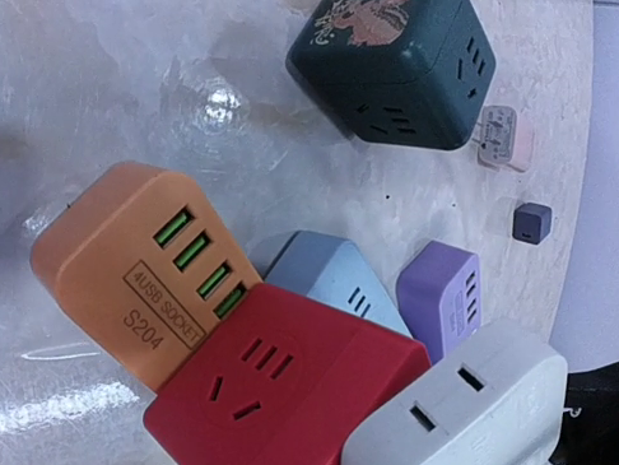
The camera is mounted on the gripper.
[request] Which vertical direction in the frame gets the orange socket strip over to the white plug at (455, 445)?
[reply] down
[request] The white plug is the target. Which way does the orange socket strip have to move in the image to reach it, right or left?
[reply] right
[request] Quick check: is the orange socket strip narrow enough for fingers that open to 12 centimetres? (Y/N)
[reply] Y
